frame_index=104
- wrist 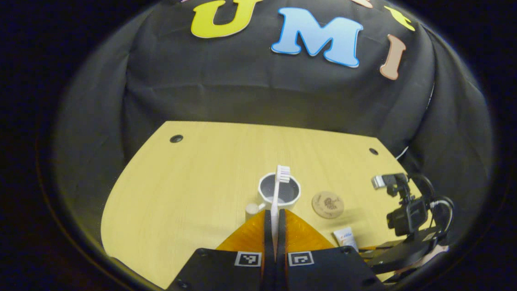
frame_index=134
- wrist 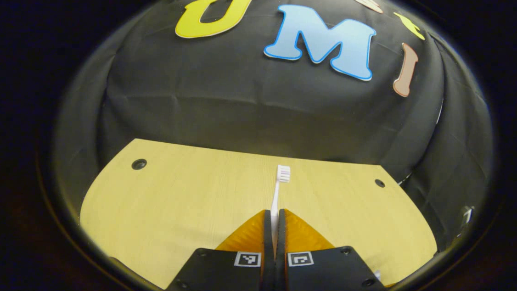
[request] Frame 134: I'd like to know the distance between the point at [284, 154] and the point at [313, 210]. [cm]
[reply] Around 29.0 centimeters
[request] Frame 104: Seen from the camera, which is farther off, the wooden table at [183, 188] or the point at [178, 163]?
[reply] The point at [178, 163]
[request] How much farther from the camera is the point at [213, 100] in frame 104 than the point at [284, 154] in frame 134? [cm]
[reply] 9.5 centimeters
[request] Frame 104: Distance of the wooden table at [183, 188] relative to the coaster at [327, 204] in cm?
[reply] Around 41.3 centimeters
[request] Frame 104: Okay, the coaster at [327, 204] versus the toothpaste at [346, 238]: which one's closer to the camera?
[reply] The toothpaste
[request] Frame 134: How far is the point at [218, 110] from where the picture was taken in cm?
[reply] Around 51.0 centimeters
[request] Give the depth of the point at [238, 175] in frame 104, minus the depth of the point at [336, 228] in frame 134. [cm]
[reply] 15.6 centimeters
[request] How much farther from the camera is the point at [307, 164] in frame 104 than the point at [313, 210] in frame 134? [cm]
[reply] 15.3 centimeters
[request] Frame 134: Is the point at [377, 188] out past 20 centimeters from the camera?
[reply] Yep
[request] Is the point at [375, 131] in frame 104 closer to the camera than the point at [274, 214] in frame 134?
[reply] Nope
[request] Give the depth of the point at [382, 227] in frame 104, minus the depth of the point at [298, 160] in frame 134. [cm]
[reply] -32.3 centimeters
